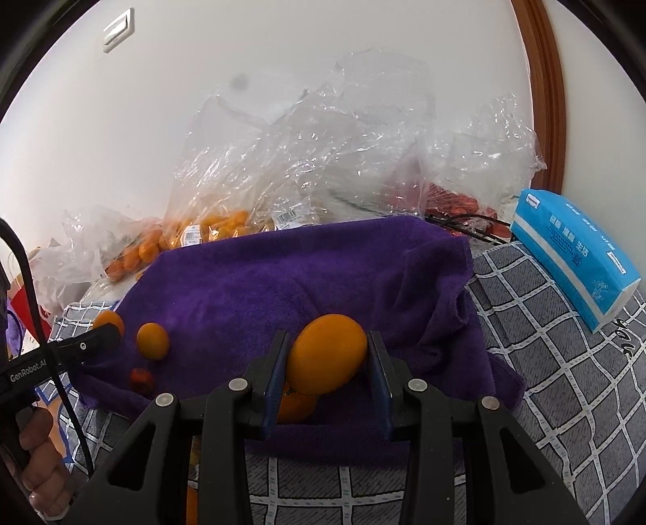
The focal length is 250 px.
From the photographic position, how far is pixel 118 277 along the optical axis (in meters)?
0.33

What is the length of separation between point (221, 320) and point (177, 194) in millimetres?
244

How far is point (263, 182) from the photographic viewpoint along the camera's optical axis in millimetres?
313

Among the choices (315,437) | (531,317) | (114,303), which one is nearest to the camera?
(315,437)

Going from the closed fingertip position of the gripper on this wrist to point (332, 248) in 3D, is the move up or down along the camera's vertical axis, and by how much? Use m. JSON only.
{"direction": "up", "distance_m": 0.063}

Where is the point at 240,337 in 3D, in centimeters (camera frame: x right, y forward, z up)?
(-7.3, 19.4, -5.2)

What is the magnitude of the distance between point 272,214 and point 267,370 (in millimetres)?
242

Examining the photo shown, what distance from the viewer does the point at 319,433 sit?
9.9 cm

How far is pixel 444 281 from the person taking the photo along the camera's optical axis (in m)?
0.15

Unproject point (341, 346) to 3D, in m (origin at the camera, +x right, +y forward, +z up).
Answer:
(0.006, 0.100, -0.030)

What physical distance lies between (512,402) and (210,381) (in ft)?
0.68

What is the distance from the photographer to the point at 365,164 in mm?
235

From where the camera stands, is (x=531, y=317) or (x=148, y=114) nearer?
(x=531, y=317)

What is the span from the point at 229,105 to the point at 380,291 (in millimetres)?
275

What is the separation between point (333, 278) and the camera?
235 mm

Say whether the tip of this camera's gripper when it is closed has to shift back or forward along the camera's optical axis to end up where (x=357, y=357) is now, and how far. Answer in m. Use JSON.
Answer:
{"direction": "back", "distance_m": 0.028}

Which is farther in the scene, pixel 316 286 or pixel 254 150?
pixel 254 150

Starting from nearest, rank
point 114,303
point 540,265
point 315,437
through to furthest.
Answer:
point 315,437 < point 540,265 < point 114,303

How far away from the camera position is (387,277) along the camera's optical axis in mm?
215

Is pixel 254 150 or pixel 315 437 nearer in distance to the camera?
pixel 315 437

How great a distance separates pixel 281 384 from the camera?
91 mm

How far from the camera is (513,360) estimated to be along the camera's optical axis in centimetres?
13.5

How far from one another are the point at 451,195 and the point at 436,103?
0.18 metres

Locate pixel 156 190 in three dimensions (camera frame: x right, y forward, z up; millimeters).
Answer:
(-331, 378, 163)

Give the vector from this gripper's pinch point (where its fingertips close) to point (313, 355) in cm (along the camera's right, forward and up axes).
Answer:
(-0.7, -3.1, 0.3)

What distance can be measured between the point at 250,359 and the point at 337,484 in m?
0.11

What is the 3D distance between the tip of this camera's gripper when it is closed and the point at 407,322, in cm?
7.2
